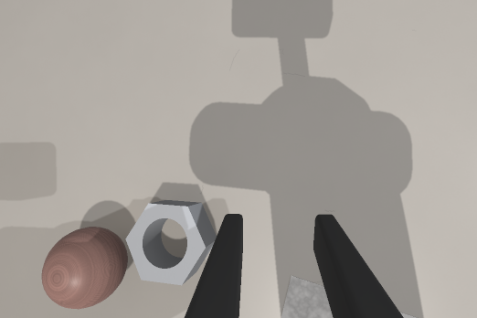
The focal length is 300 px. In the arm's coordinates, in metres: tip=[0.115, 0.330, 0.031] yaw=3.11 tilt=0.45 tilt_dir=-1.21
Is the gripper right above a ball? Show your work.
Ball: pixel (84, 268)
Where the gripper would land: (288, 212)
Error right in the image ≈ -0.094 m
Error up in the image ≈ -0.024 m
Image right, in the arm's axes = (cos(yaw), sin(yaw)) = (cos(3.11), sin(3.11)) = (-1.000, 0.032)
Image up, in the arm's axes = (-sin(yaw), cos(yaw)) = (-0.032, -1.000)
Move = error right × image right + error up × image up = -0.094 × (-1.000, 0.032) + (-0.024) × (-0.032, -1.000) = (0.095, 0.021) m
Target = tip + move = (0.115, 0.330) + (0.095, 0.021) = (0.210, 0.351) m
Distance to move = √(0.095² + 0.021²) = 0.097 m
Lined up (within 0.02 m)? 0.097 ≥ 0.02, so no
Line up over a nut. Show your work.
Nut: pixel (153, 249)
Where the gripper would land: (288, 212)
Error right in the image ≈ -0.072 m
Error up in the image ≈ -0.020 m
Image right, in the arm's axes = (cos(yaw), sin(yaw)) = (cos(3.11), sin(3.11)) = (-1.000, 0.032)
Image up, in the arm's axes = (-sin(yaw), cos(yaw)) = (-0.032, -1.000)
Move = error right × image right + error up × image up = -0.072 × (-1.000, 0.032) + (-0.020) × (-0.032, -1.000) = (0.073, 0.018) m
Target = tip + move = (0.115, 0.330) + (0.073, 0.018) = (0.188, 0.348) m
Distance to move = √(0.073² + 0.018²) = 0.075 m
Lined up already (within 0.02 m)? 0.075 ≥ 0.02, so no
